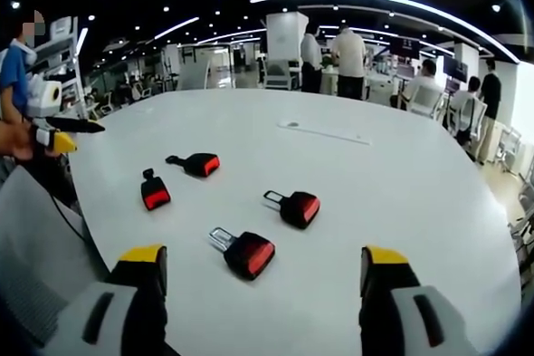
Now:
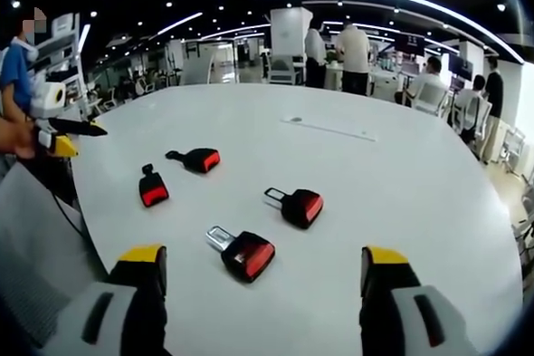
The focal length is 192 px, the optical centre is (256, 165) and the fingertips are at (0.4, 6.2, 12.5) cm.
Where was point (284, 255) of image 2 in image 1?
[283, 256]
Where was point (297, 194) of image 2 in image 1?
[294, 196]
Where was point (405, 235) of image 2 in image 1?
[402, 235]
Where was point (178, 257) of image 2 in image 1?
[179, 257]
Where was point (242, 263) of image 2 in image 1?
[243, 262]
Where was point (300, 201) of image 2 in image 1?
[297, 203]
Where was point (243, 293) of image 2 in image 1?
[244, 293]
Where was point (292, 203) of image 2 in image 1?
[290, 205]
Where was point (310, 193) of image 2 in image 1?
[307, 195]
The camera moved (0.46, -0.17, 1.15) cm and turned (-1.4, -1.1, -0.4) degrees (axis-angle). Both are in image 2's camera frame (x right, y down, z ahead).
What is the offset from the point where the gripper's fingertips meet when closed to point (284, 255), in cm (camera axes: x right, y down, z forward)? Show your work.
Same point in image 1: (283, 256)
Lens distortion: small
Corrected for the turn = (283, 256) rotated by (1.4, 1.1, 0.4) degrees = (286, 251)
Disparity in y = 251 - 255 = -4 px, too small to triangulate
Estimated depth ~ 21.4 cm
Right of the camera ~ 3.5 cm
Down from the camera ~ 11.1 cm
Offset = (right, down, depth) - fingertips = (3.5, 11.1, 21.4) - (0.4, 6.2, 12.5) = (3.1, 4.9, 8.9) cm
Between the fingers? no
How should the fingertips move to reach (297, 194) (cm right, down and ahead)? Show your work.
Same point in image 1: (294, 196)
Lens distortion: small
Corrected for the turn = (294, 196) rotated by (1.4, 1.1, 0.4) degrees = (297, 192)
Disparity in y = 192 - 194 = -2 px, too small to triangulate
Estimated depth ~ 26.7 cm
Right of the camera ~ 5.9 cm
Down from the camera ~ 4.2 cm
Offset = (right, down, depth) - fingertips = (5.9, 4.2, 26.7) - (0.4, 6.2, 12.5) = (5.5, -2.0, 14.2) cm
Between the fingers? no
